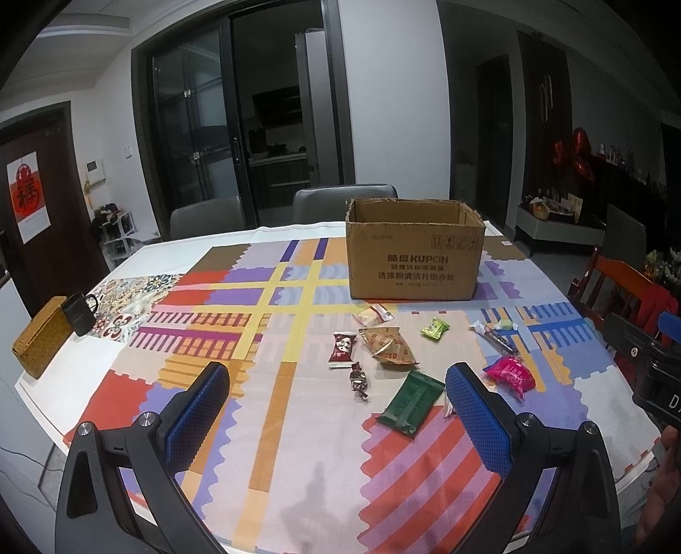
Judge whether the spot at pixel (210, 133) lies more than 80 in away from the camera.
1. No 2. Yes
1
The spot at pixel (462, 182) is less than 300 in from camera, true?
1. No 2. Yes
2
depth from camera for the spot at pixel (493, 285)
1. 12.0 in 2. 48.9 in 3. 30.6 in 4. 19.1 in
4
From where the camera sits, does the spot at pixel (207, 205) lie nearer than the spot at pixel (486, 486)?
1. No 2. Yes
1
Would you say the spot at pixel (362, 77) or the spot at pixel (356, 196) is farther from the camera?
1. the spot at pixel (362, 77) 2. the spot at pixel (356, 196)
1
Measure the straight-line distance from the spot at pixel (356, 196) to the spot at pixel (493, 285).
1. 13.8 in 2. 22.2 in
2
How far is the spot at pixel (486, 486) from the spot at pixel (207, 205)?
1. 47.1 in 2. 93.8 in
1
